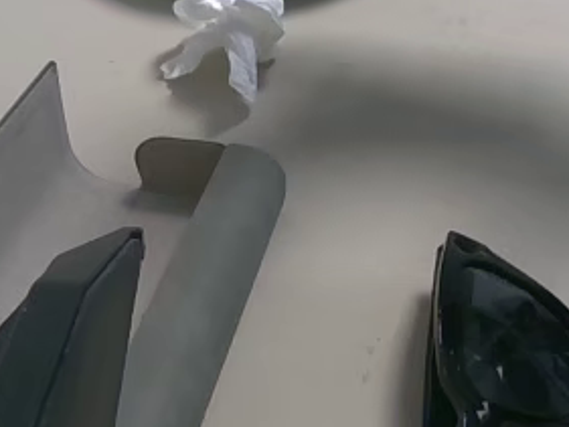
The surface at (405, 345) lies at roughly 10.3 inches from the camera.
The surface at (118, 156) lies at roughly 13.3 inches from the camera.
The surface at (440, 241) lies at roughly 11.6 inches from the camera.
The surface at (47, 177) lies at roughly 11.7 inches from the camera.
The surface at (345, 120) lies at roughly 13.8 inches from the camera.
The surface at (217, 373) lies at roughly 9.9 inches from the camera.
